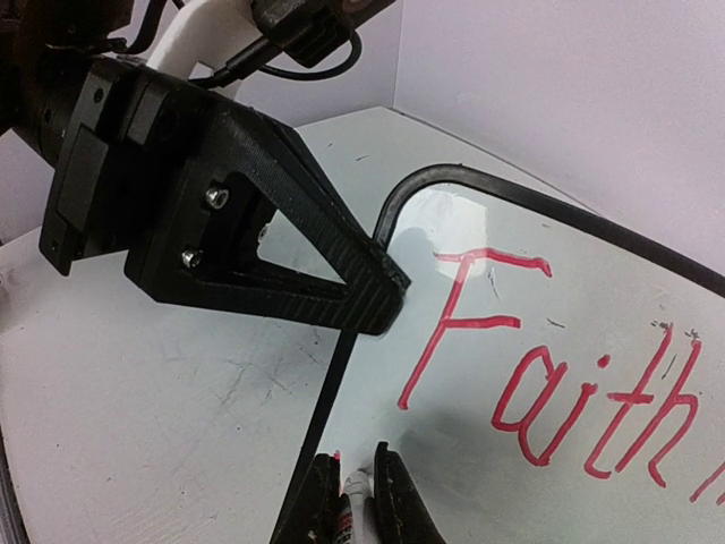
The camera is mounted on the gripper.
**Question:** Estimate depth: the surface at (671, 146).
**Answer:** Estimated at 379mm.

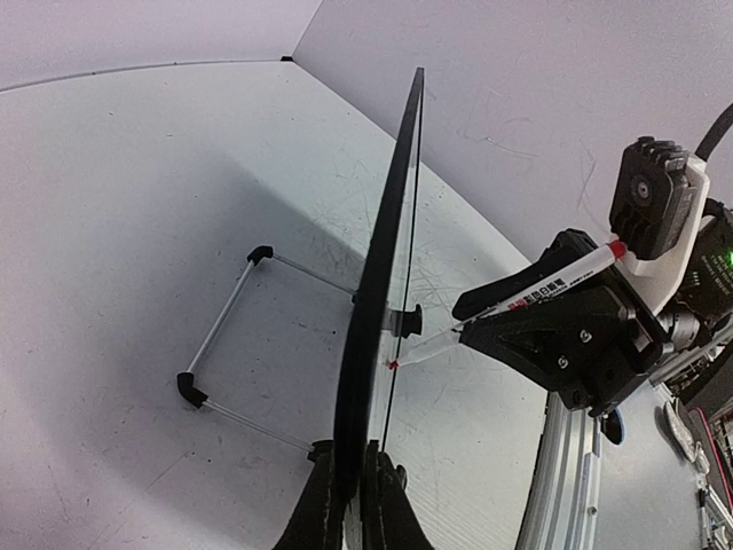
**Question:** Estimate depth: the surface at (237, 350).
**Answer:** Estimated at 276mm.

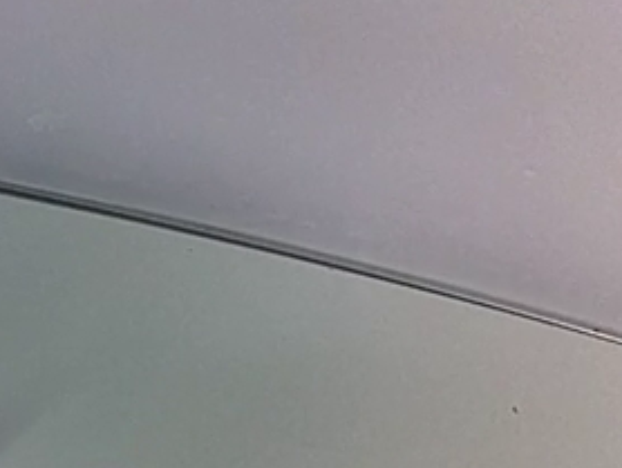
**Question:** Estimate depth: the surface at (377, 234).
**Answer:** Estimated at 601mm.

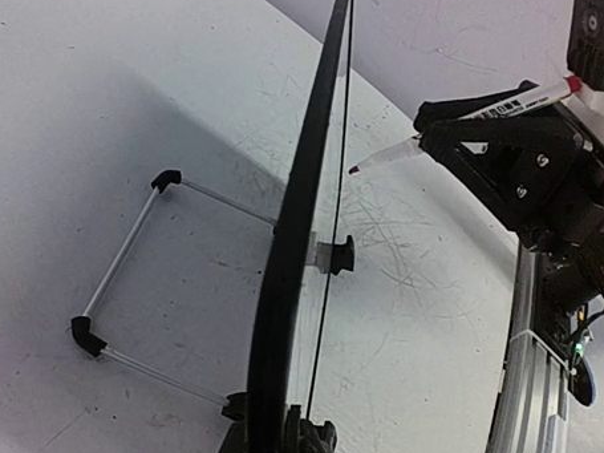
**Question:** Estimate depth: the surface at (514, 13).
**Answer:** Estimated at 567mm.

